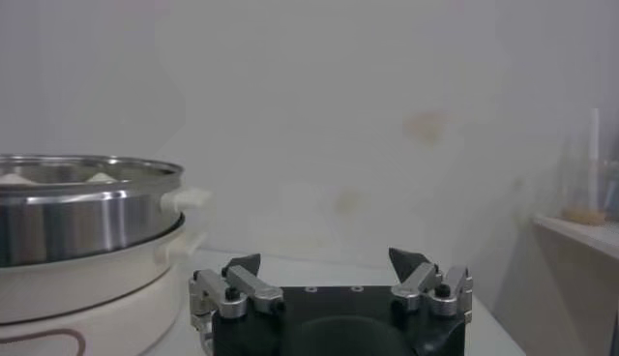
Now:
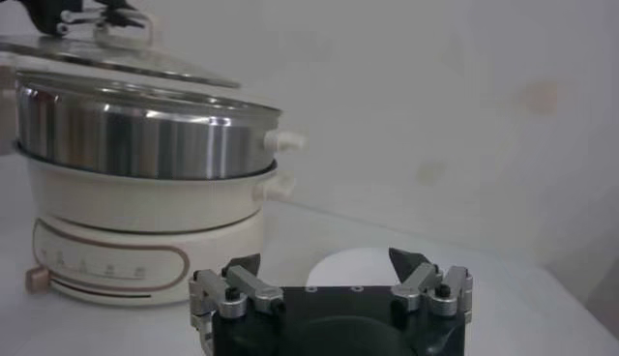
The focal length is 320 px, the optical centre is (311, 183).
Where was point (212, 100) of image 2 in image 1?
[102, 176]
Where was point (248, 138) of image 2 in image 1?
[147, 205]
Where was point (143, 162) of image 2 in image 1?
[26, 249]
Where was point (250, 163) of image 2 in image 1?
[150, 228]
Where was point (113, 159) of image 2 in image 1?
out of view
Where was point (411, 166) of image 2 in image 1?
[330, 202]
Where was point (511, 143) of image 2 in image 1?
[412, 172]
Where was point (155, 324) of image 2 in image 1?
out of view
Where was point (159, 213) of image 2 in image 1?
[50, 296]
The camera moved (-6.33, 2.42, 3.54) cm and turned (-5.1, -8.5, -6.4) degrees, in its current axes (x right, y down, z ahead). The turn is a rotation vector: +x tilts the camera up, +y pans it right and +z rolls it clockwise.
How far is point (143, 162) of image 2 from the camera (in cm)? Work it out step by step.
Match in image 1: (26, 249)
Lens distortion: small
Corrected for the turn = (26, 249) rotated by (5.1, 8.5, 6.4) degrees = (100, 188)
Disparity in x = 100 − 143 = -43 px
Pixels from centre = 100 − 311 = -211 px
Depth = (focal length × move right − pixels from centre × move ahead) / disparity = (320 × (-6.33) − (-211) × 3.54) / (-43) = (-2025.6 − (-746.94)) / (-43) = -1278.66 / (-43) = 29.7 cm
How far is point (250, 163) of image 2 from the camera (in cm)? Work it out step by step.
Match in image 1: (150, 228)
Lens distortion: small
Corrected for the turn = (150, 228) rotated by (5.1, 8.5, 6.4) degrees = (204, 183)
Disparity in x = 204 − 250 = -46 px
Pixels from centre = 204 − 311 = -107 px
Depth = (focal length × move right − pixels from centre × move ahead) / disparity = (320 × (-6.33) − (-107) × 3.54) / (-46) = (-2025.6 − (-378.78)) / (-46) = -1646.82 / (-46) = 35.8 cm
